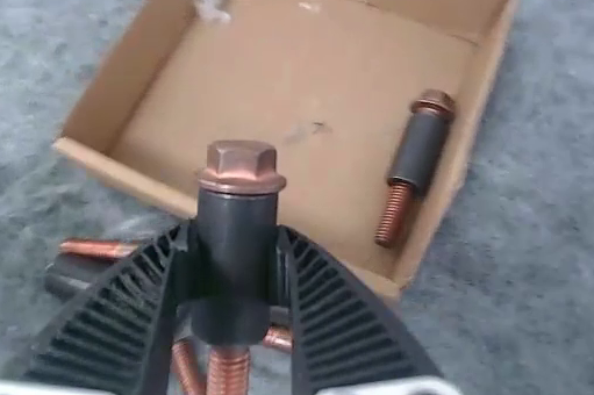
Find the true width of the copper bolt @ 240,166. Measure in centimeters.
1.5

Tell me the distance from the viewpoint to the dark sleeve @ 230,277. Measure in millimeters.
115

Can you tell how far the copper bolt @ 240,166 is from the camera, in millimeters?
113

